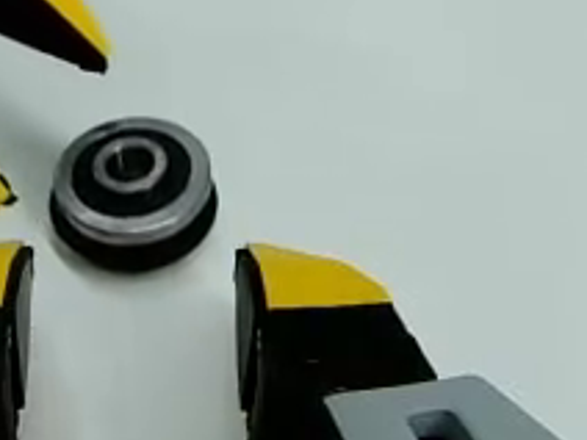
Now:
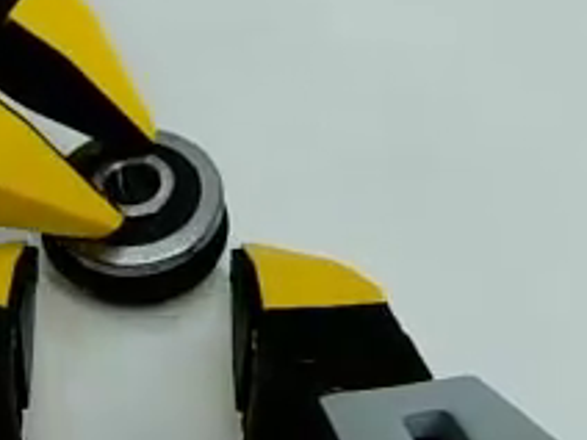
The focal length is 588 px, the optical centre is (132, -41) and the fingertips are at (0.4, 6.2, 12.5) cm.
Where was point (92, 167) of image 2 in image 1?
[96, 148]
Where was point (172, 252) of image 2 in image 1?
[162, 223]
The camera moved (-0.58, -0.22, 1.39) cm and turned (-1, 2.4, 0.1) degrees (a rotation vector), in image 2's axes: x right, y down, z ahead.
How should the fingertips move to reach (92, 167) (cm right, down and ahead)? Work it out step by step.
Match in image 1: (96, 148)
Lens distortion: small
Corrected for the turn = (96, 148) rotated by (1, -2.4, -0.1) degrees = (72, 137)
Shift in y = 137 - 167 = -30 px
Pixels from centre = 137 - (-41) = 178 px
Depth = (focal length · move down - pixels from centre · move ahead) / shift = (588 · (-0.22) - 178 · 1.39) / (-30) = (-129.36 - 247.42) / (-30) = -376.78 / (-30) = 12.6 cm
Right of the camera ≈ -0.9 cm
Down from the camera ≈ 4.6 cm
Offset = (right, down, depth) - fingertips = (-0.9, 4.6, 12.6) - (0.4, 6.2, 12.5) = (-1.3, -1.6, 0.1) cm
Between the fingers? maybe
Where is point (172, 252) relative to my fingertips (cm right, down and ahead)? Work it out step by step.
Match in image 1: (162, 223)
Lens distortion: too large to triangulate
Estimated depth ≈ 11.3 cm
Right of the camera ≈ 0.8 cm
Down from the camera ≈ 6.2 cm
Offset = (right, down, depth) - fingertips = (0.8, 6.2, 11.3) - (0.4, 6.2, 12.5) = (0.4, 0.0, -1.2) cm
Between the fingers? yes
